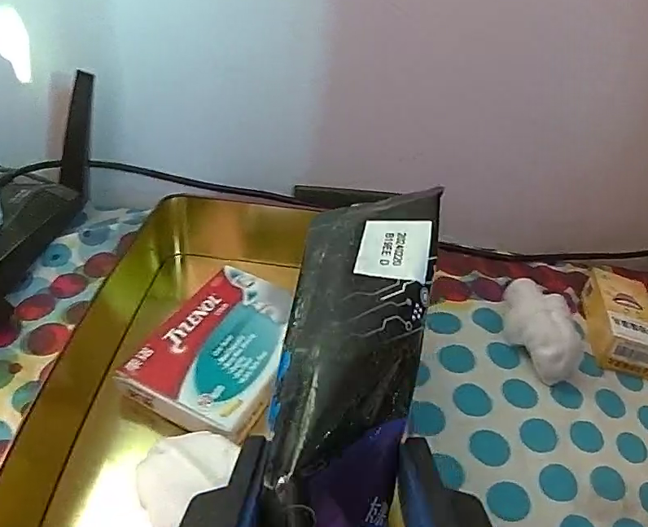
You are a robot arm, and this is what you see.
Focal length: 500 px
- At what distance from the camera does point (613, 412) appear? Report lengths in inches. Just the number.
= 10.6
- Need depth of point (85, 314) from the camera. Report lengths in inches. Just the number.
= 8.5
- Between point (558, 127) and point (377, 212), which is further from where the shot was taken?
= point (558, 127)
- Check the photo: how much farther is point (216, 27) than point (201, 452)? Report lengths in inches. Just the number.
= 6.2
- How far away does point (14, 481) sit from the point where this was shot? Report lengths in inches. Just the number.
= 6.0
- Compute the norm of the vector from point (14, 481) to point (201, 452). Report lengths in inches. Just the number.
= 3.1
